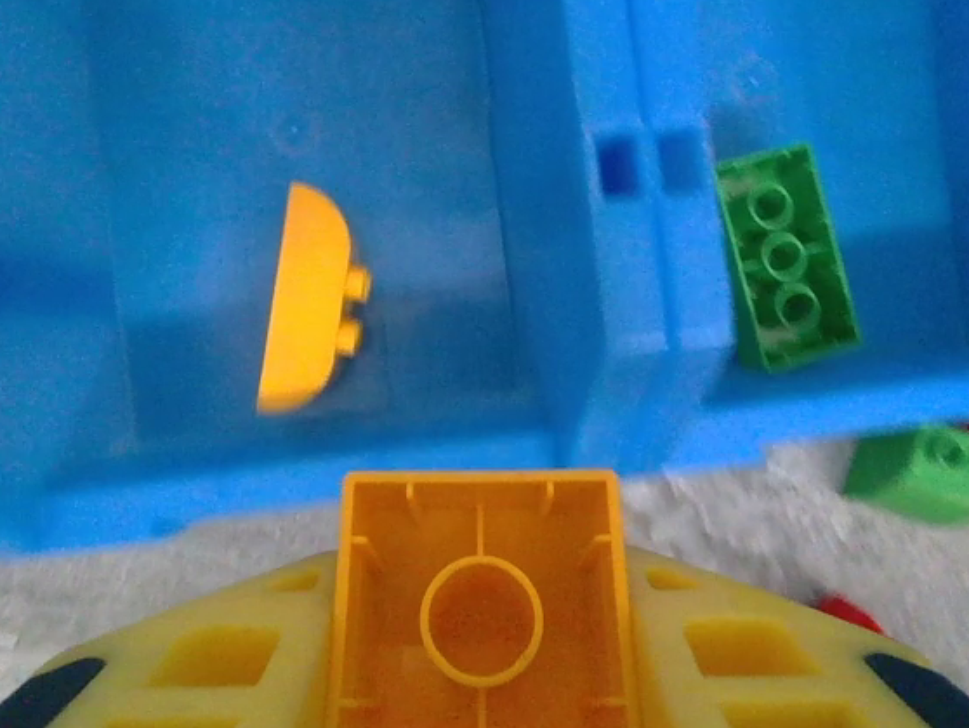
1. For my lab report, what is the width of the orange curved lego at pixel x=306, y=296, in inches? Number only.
0.8
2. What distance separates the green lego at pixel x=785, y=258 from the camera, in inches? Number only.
8.2
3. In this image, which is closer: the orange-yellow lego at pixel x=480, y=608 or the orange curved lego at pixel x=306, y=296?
orange-yellow lego
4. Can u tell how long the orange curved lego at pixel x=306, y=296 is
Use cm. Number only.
5.6
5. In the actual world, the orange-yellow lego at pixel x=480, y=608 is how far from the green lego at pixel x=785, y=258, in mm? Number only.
169
